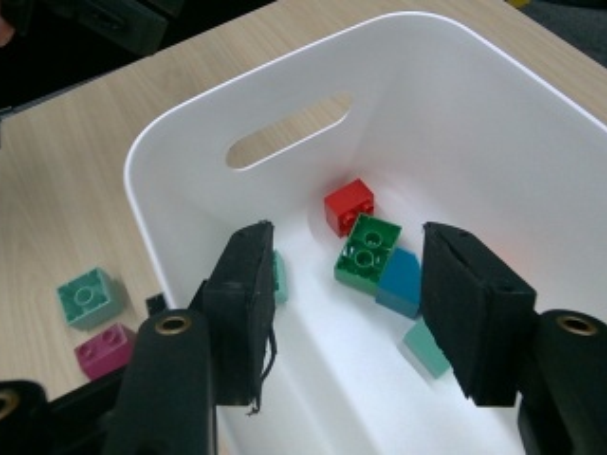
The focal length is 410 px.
How far away from the viewer does the point at (499, 342) sit (cm)? Round it. Tell me briefly.
Roughly 7 cm.

Estimate the real-world distance between the point at (499, 342) and the point at (310, 61). I need it in cm. Round it. Tell me briefly.
They're about 18 cm apart.

Depth reading at the point at (59, 173) (cm)? Round it. Tell me briefly.
About 37 cm from the camera.

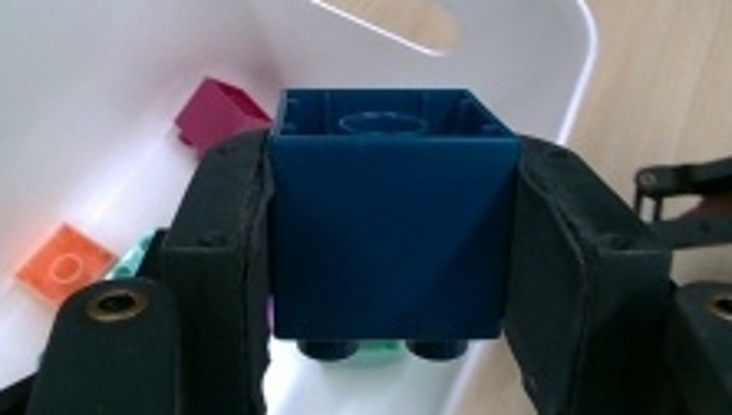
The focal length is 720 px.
How far away from the viewer does the point at (390, 238) sit (cm)? Round it. Tell me briefly.
Roughly 10 cm.

Estimate the real-world distance between the point at (605, 18) and the point at (483, 291). I need it in cm. Round it. Tell me briefly.
They're about 39 cm apart.

Depth reading at the point at (664, 350) (cm)? Round it. Tell me briefly.
About 7 cm from the camera.

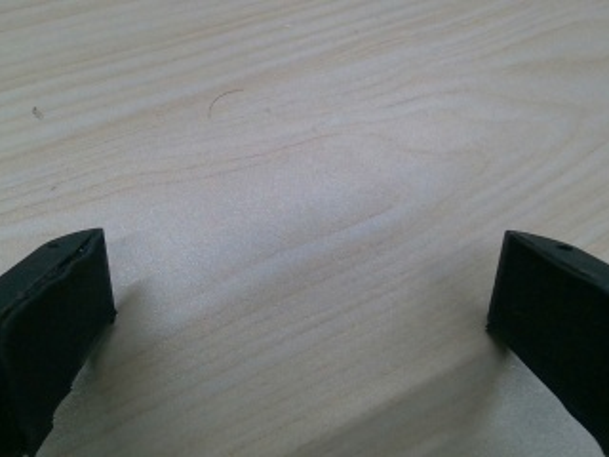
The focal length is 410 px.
How far away from the viewer does the point at (465, 109) sit (cm)? Round it. Tell me briefly.
Roughly 13 cm.

Estimate the real-world distance between the point at (166, 345) and the point at (436, 164). I need it in cm. Round it. Tell me briefly.
They're about 9 cm apart.

Depth reading at the point at (6, 33) (cm)? Round it. Tell me briefly.
About 13 cm from the camera.

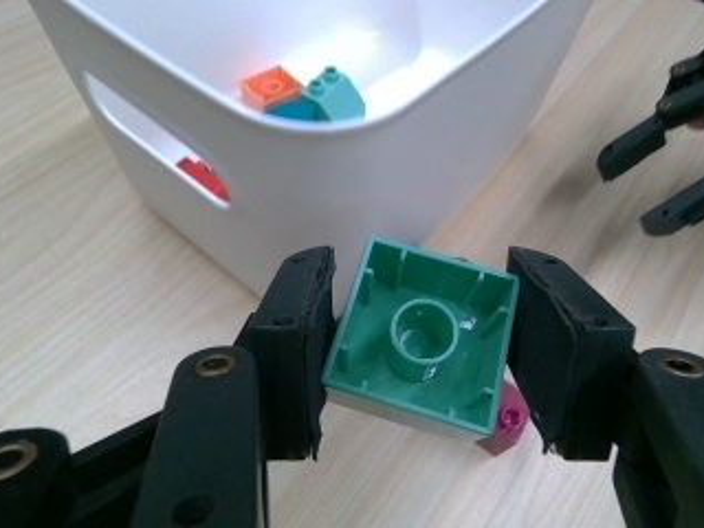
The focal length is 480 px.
How far away from the viewer does the point at (579, 174) sit (cm)? Round it. Tell me briefly.
Roughly 33 cm.

Estimate the real-world distance between the point at (573, 69) and the point at (311, 159). I need it in cm. Round it. Tell me briefly.
They're about 35 cm apart.

Depth reading at the point at (64, 194) (cm)? Round it. Tell me briefly.
About 30 cm from the camera.

